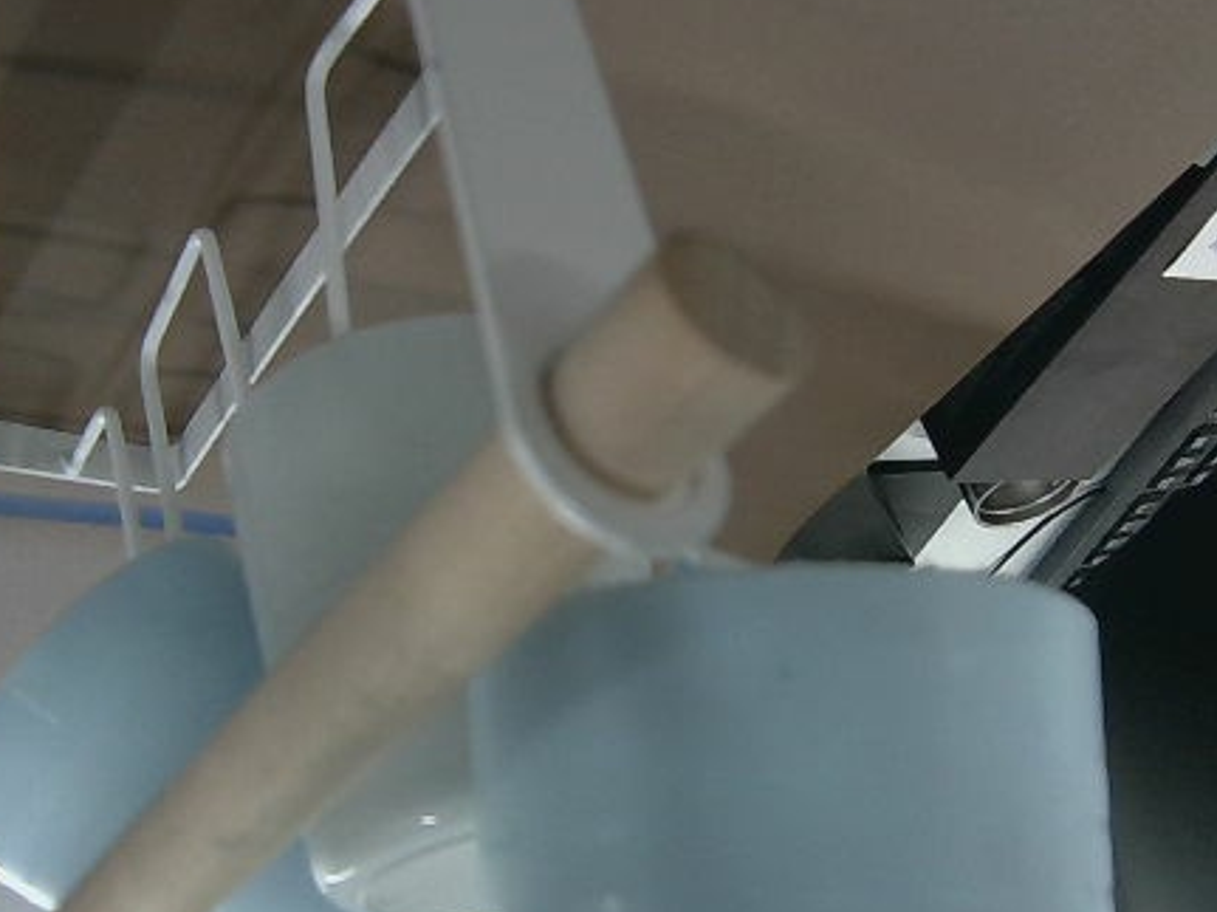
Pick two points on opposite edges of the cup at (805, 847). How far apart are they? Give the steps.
Real size ≈ 6.0 cm
Endpoints: (484, 847), (1108, 847)
Apparent size = 1108 - 484 = 624 px
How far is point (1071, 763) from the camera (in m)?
0.123
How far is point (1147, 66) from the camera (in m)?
0.332
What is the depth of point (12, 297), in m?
0.291
